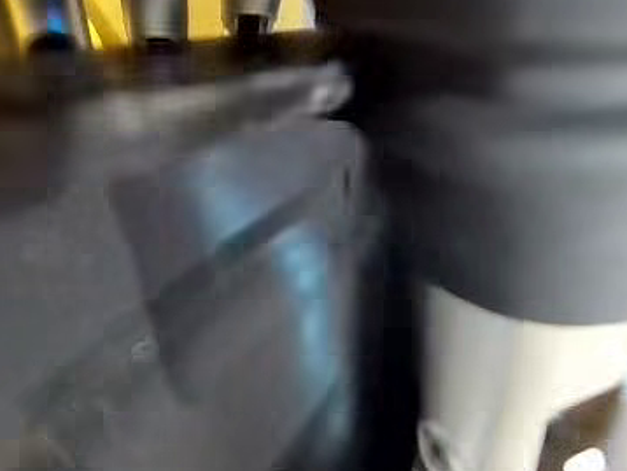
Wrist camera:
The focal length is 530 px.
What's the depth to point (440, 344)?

76 mm.

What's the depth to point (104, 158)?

62 mm.

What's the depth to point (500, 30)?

48 mm.

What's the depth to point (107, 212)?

66 mm.

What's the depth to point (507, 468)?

85 mm.

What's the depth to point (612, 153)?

52 mm.

